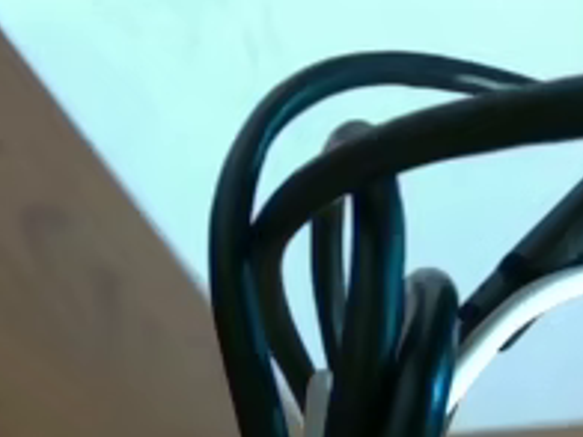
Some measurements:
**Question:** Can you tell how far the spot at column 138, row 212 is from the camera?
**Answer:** Roughly 0.717 meters.

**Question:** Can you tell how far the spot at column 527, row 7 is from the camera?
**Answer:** Roughly 0.549 meters.

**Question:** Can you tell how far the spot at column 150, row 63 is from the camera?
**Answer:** Roughly 0.600 meters.

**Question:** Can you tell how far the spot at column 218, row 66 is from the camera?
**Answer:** Roughly 0.599 meters.

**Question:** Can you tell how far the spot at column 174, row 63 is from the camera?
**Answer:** Roughly 0.599 meters.

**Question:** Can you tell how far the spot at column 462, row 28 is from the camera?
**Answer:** Roughly 0.563 meters.

